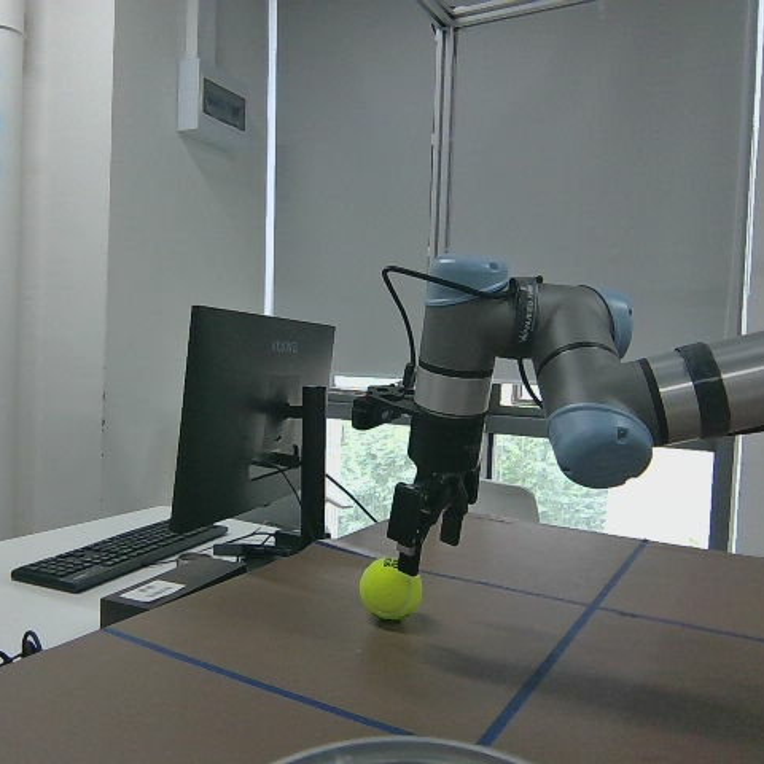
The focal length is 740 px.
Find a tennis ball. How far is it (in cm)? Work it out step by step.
Location: (389, 592)
Edge pixels: (360, 589), (420, 589)
Size in the image = 420 - 360 = 60 px
Real size: about 6.5 cm
Distance from the camera = focal length * real size / size in the image = 740 * 6.5 / 60 = 80.2 cm
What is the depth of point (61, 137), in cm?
236.1
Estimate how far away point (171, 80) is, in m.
2.487
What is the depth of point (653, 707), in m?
0.625
